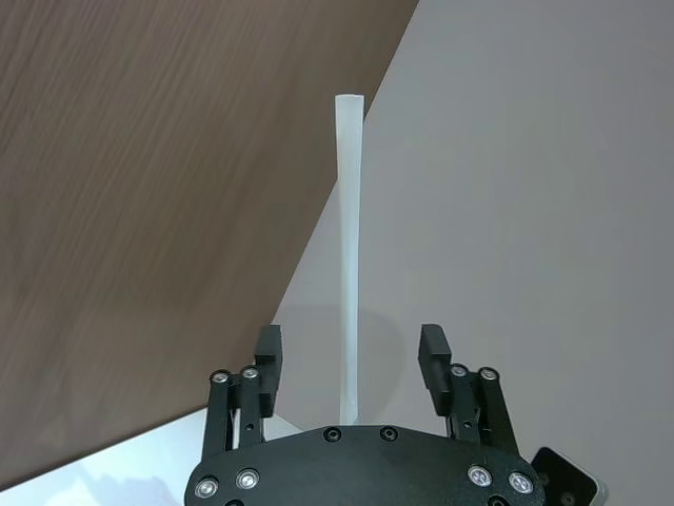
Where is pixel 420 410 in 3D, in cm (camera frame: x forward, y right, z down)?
(60.3, 12.1, 22.2)

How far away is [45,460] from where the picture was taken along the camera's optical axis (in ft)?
1.317

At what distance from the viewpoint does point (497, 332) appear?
1.784ft

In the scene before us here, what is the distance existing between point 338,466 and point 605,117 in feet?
1.773

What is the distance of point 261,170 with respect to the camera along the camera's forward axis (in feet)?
1.665

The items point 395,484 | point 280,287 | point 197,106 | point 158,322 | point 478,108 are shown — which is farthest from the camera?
point 280,287

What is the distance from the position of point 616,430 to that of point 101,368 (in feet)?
1.898

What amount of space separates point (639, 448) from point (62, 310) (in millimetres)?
620

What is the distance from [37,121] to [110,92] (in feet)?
0.178

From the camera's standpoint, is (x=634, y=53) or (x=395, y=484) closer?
(x=395, y=484)

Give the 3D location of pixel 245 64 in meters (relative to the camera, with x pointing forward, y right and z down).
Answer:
(0.396, -0.088, -0.185)

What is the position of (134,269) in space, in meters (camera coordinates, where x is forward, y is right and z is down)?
(0.393, -0.193, 0.011)

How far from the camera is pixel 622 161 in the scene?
47.8 centimetres

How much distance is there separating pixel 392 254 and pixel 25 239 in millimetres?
451

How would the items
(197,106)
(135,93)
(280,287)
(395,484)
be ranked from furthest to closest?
(280,287) → (197,106) → (135,93) → (395,484)

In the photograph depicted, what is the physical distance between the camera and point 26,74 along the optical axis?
24.1 cm

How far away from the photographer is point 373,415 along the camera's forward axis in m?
0.643

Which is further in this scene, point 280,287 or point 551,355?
point 280,287

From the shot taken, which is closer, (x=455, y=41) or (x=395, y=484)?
(x=395, y=484)

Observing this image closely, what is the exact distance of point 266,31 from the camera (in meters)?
0.396

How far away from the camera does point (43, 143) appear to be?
26.6 cm

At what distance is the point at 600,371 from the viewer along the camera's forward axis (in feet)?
1.605

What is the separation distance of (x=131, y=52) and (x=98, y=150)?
2.90 inches
